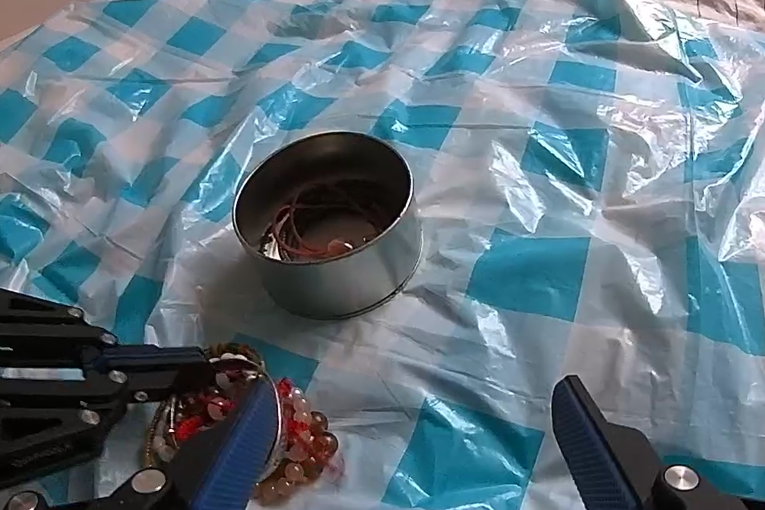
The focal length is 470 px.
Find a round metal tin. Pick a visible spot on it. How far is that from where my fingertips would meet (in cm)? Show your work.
Where the fingertips would meet: pixel (418, 397), depth ≈ 12.9 cm
Round metal tin: pixel (336, 284), depth ≈ 22.5 cm
Forward = object depth − fingertip depth = 22.5 − 12.9 = 9.6 cm
Right of the fingertips ≈ -3.9 cm
Down from the fingertips ≈ -2.9 cm
Straight-line distance = √(forward² + right² + down²) = √(9.6² + (-3.9)² + (-2.9)²) = 10.8 cm
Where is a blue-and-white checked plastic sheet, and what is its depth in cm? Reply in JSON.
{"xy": [565, 276], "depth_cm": 23.2}
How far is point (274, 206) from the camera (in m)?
0.268
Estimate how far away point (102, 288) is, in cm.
27.7
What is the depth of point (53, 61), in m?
0.366
